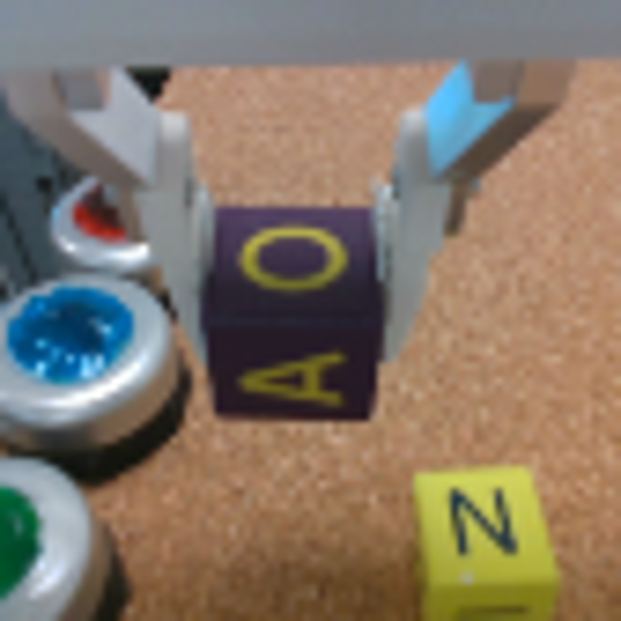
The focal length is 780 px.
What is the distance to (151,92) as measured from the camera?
52.85 inches

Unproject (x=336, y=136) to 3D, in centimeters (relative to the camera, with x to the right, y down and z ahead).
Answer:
(1.0, -9.4, 41.8)

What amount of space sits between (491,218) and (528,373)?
95 millimetres

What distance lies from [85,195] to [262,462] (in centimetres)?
14.0

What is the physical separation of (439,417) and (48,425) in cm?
13.5

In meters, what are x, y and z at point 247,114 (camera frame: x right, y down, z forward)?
(-0.040, -0.112, 0.440)

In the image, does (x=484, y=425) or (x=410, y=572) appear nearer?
(x=410, y=572)

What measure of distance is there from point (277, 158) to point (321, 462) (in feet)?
0.62

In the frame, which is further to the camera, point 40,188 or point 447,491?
point 40,188

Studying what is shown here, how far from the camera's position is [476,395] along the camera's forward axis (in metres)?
0.29

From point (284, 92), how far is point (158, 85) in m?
0.97

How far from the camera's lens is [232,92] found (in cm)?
45.8

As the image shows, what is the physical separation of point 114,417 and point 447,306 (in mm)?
143

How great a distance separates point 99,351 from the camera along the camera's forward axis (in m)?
0.26

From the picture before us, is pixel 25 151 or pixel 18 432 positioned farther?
pixel 25 151

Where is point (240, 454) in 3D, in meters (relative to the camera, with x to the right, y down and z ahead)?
(-0.028, 0.051, 0.276)

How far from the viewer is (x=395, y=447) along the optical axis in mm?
275

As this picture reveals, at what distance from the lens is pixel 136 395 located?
258 millimetres

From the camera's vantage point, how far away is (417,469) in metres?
0.27

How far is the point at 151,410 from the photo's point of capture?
0.872 ft

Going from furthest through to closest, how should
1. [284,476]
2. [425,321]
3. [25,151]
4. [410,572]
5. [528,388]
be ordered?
[25,151]
[425,321]
[528,388]
[284,476]
[410,572]

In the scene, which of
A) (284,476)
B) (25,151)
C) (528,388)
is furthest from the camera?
(25,151)

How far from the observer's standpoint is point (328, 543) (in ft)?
0.82
